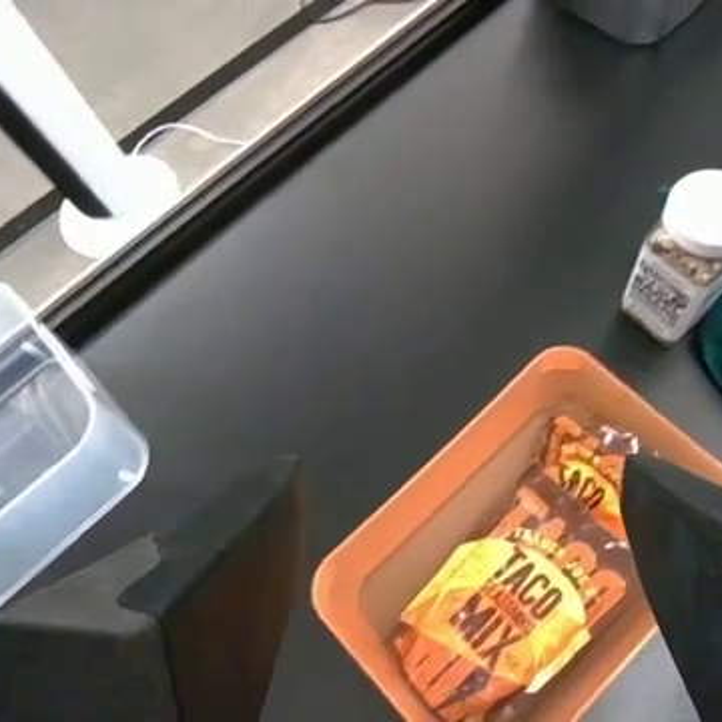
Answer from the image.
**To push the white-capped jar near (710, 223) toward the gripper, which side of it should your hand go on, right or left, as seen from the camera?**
Right

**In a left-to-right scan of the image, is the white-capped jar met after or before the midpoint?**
After

